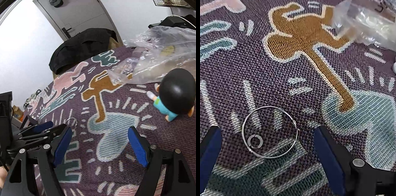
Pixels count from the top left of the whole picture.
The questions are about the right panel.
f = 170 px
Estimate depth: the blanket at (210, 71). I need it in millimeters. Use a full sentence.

In this image, the depth of the blanket at (210, 71) is roughly 165 millimeters.

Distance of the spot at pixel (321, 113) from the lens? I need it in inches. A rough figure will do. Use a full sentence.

The distance between the lens and the spot at pixel (321, 113) is 7 inches.

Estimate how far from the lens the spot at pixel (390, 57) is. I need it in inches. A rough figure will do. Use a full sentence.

The range from the camera to the spot at pixel (390, 57) is 10 inches.

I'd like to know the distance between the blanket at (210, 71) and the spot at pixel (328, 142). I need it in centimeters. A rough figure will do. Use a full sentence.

The distance from the blanket at (210, 71) to the spot at pixel (328, 142) is 14 centimeters.

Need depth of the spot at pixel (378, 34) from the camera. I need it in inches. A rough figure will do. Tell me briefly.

The spot at pixel (378, 34) sits 8 inches from the camera.

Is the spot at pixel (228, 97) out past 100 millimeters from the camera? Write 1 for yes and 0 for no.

1

